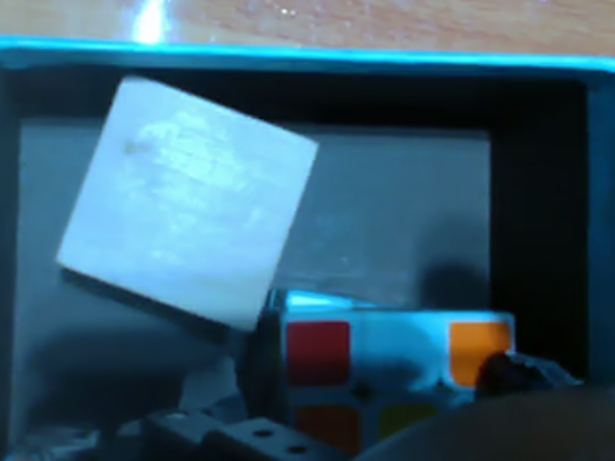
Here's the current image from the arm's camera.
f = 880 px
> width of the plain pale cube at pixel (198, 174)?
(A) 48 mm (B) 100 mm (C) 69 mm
A
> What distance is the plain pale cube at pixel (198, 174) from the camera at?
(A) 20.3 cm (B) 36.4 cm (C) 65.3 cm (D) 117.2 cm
A
